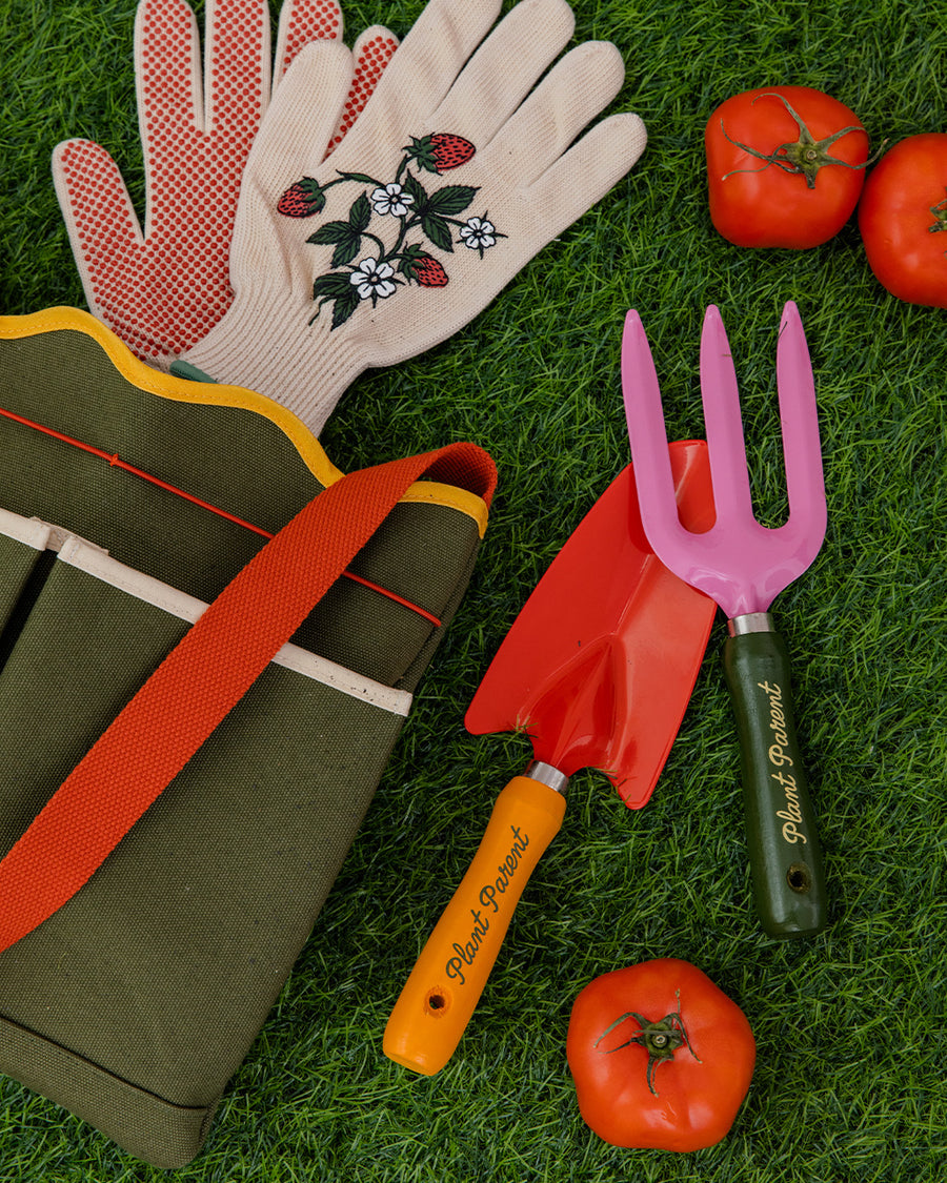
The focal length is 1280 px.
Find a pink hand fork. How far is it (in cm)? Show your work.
Location: (745, 590)
Edges: (707, 311), (797, 936)
Apparent size = sqrt((797 - 707)^2 + (936 - 311)^2) = 631 px
Physical size ≈ 25.4 cm
Distance = focal length * physical size / apparent size = 1280 * 25.4 / 631 = 51.5 cm
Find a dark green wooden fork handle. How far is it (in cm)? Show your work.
Location: (773, 786)
Edges: (749, 617), (797, 935)
Apparent size = sqrt((797 - 749)^2 + (935 - 617)^2) = 322 px
Physical size ≈ 12.6 cm
Distance = focal length * physical size / apparent size = 1280 * 12.6 / 322 = 50.1 cm
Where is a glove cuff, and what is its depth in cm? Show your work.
Location: (278, 357)
Edges: (207, 334), (354, 380)
Apparent size = sqrt((354 - 207)^2 + (380 - 334)^2) = 154 px
Physical size ≈ 6.5 cm
Distance = focal length * physical size / apparent size = 1280 * 6.5 / 154 = 54.0 cm
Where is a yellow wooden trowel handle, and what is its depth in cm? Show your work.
Location: (474, 923)
Edges: (407, 1067), (549, 767)
Apparent size = sqrt((549 - 407)^2 + (1067 - 767)^2) = 332 px
Physical size ≈ 12.8 cm
Distance = focal length * physical size / apparent size = 1280 * 12.8 / 332 = 49.3 cm
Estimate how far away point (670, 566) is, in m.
0.518
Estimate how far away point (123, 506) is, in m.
0.459
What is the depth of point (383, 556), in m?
0.471
